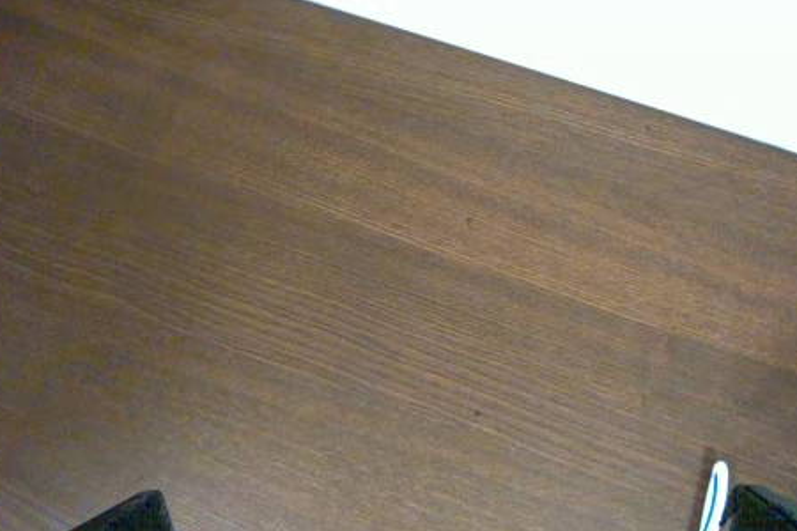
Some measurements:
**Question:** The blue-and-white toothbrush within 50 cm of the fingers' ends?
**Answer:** Yes.

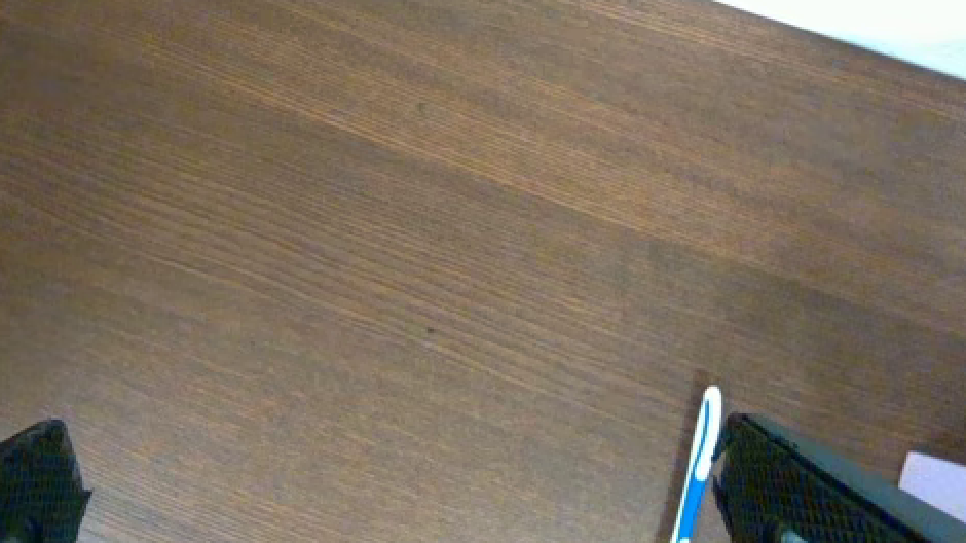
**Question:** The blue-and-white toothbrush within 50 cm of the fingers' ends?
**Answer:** Yes.

